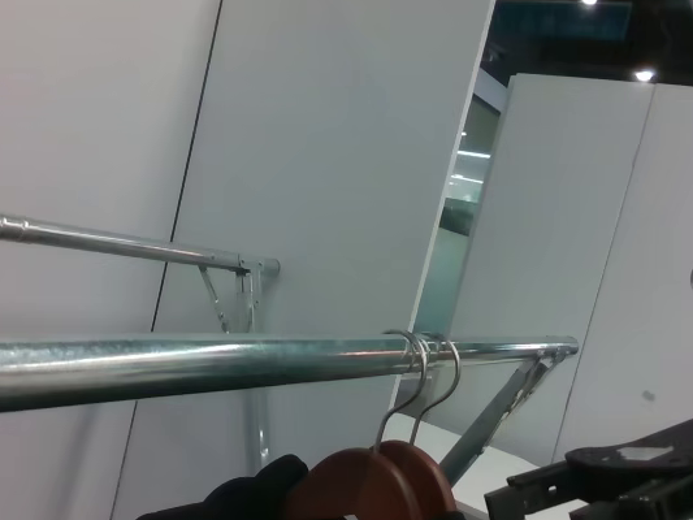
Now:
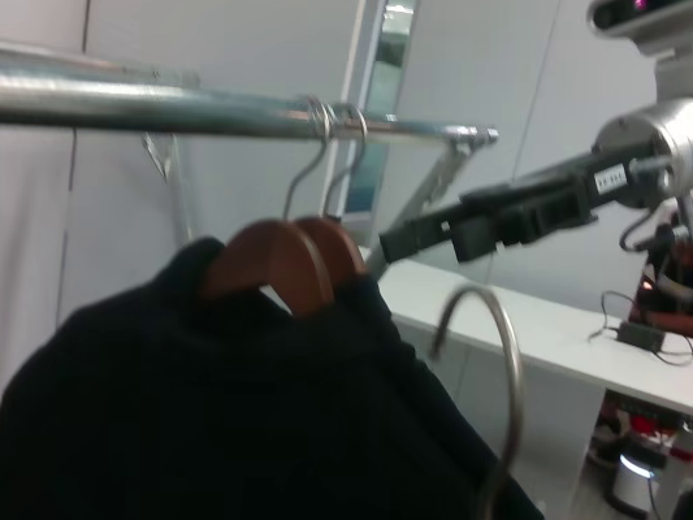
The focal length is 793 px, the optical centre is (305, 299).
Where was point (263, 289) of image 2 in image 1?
[346, 516]
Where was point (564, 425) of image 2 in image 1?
out of view
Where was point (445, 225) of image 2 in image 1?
[553, 489]
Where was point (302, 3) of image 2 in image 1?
[384, 207]
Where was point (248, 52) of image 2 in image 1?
[329, 248]
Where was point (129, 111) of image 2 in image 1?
[248, 371]
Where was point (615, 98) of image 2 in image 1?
[684, 293]
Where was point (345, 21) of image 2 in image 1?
[425, 226]
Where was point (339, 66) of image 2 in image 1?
[417, 267]
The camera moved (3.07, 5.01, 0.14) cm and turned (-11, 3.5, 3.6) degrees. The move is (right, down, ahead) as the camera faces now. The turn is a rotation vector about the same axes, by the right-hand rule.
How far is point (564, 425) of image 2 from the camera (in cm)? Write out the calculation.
In image 1: out of view, so can't triangulate
Depth by eye ~ 235.1 cm
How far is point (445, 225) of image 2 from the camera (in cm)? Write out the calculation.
In image 1: (553, 489)
Lens distortion: small
With the camera's turn undone = (553, 489) rotated by (11, -3.5, -3.6) degrees = (501, 318)
Parallax in y = 318 - 225 = 93 px
Pixels from centre = 318 - 299 = 19 px
Depth = (focal length * move down - pixels from centre * move ahead) / parallax = (793 * 5.01 - 19 * 0.14) / 93 = (3972.93 - 2.66) / 93 = 3970.27 / 93 = 42.7 cm
